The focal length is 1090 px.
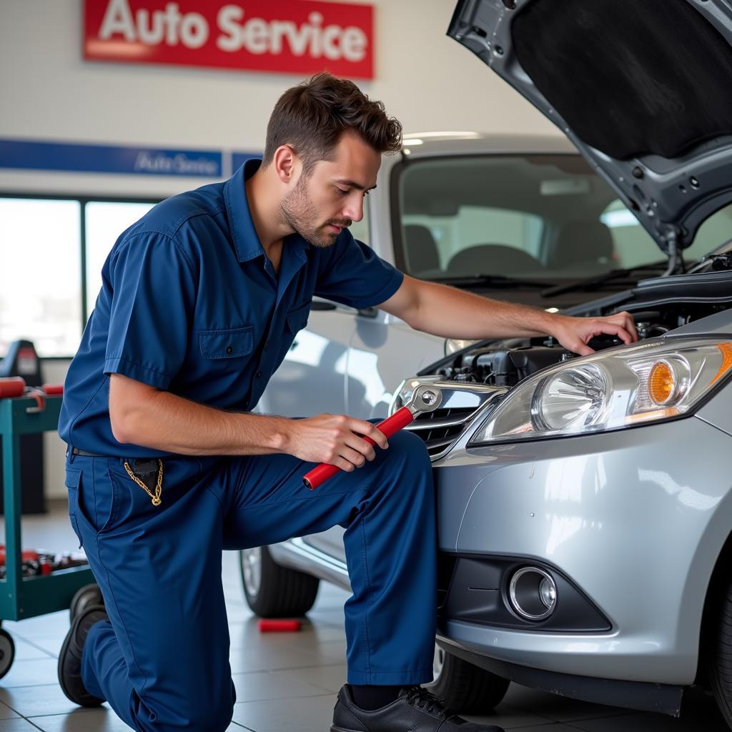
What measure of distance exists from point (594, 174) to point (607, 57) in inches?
45.7

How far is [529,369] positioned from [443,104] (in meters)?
8.56

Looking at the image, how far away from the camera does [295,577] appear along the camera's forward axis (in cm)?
393

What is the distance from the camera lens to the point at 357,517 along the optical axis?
2227 mm

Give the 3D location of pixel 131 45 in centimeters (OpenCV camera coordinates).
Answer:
(-206, -281, 955)

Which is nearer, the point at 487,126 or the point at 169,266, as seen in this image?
the point at 169,266

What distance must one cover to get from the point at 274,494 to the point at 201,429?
0.93ft

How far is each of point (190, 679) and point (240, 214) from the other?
944mm

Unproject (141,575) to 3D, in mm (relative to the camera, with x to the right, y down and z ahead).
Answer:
(-440, 412, 2143)

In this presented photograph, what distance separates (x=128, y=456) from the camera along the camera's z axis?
7.17 ft

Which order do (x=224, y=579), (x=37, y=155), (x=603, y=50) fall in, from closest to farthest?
(x=603, y=50)
(x=224, y=579)
(x=37, y=155)

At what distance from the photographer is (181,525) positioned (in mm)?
2193

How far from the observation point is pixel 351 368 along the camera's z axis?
3105mm

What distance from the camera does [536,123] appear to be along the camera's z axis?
35.6 ft

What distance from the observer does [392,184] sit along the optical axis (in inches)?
138

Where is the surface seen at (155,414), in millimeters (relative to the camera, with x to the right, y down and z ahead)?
(-396, 92, 2049)

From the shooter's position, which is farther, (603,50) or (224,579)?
(224,579)

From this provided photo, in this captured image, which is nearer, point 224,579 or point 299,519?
point 299,519

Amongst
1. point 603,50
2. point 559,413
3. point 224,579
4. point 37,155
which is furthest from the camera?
point 37,155

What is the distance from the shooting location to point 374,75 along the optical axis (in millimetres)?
10406

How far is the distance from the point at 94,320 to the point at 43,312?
7.55 m

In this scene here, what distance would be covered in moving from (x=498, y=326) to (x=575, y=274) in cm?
95

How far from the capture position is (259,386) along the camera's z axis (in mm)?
2375
